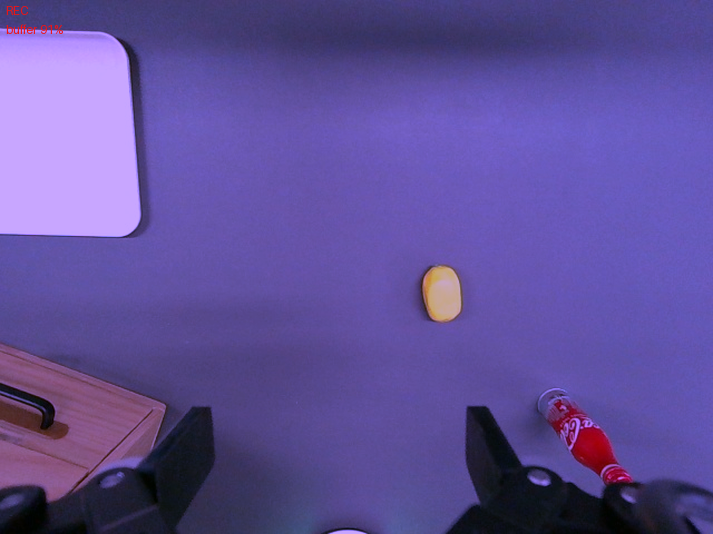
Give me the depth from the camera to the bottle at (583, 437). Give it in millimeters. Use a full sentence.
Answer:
The camera is separated from the bottle at (583, 437) by 540mm.
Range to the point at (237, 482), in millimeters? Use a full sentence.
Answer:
Seen from the camera, the point at (237, 482) lies at a depth of 688mm.
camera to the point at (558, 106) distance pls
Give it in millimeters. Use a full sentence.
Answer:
The point at (558, 106) has a depth from the camera of 573mm.
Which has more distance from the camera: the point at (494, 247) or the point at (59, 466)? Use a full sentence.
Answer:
In terms of distance to the camera, between the point at (59, 466) and the point at (494, 247) the larger belongs to the point at (494, 247).
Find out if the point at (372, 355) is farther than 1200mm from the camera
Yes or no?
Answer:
no
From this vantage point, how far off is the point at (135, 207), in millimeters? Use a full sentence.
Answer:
Relative to the camera, the point at (135, 207) sits at a depth of 597mm.
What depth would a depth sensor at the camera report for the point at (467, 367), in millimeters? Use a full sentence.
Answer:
The distance between the lens and the point at (467, 367) is 649mm.
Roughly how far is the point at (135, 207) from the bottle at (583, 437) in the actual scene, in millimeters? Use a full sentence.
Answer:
The point at (135, 207) and the bottle at (583, 437) are 671mm apart.
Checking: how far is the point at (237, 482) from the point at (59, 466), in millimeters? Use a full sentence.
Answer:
The segment joining the point at (237, 482) and the point at (59, 466) has a length of 277mm.
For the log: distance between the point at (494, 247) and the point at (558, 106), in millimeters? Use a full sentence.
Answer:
Taking depth into account, the point at (494, 247) and the point at (558, 106) are 207mm apart.
